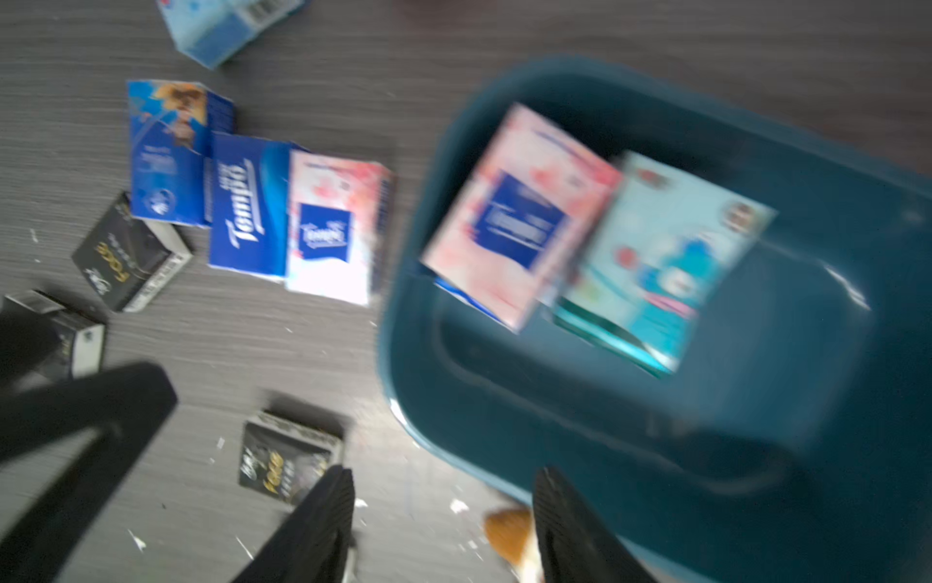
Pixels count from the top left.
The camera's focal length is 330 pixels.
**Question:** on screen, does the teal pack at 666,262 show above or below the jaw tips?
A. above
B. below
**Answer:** A

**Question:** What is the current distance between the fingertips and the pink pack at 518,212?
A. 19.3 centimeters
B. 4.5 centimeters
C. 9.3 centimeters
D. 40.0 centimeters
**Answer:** C

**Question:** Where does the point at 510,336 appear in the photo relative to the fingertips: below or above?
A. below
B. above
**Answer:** B

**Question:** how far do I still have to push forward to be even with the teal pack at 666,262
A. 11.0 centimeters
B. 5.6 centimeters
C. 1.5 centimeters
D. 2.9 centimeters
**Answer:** B

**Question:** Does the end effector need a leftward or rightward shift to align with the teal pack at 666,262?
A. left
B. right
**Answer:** B

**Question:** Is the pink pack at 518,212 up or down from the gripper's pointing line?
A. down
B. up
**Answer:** B

